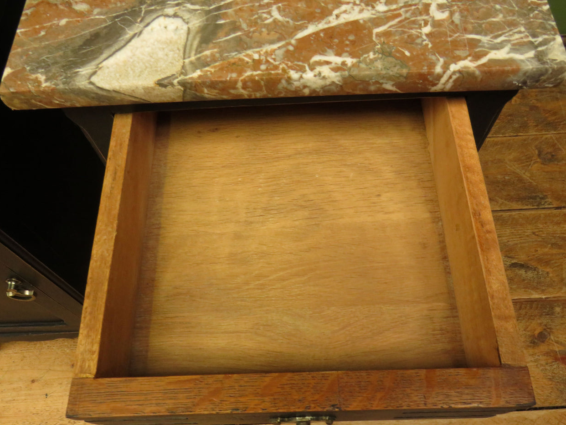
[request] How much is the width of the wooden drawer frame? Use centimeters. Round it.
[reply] roughly 31 cm
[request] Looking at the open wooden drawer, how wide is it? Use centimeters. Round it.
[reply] roughly 35 cm
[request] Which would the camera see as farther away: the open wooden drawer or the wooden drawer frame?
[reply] the open wooden drawer
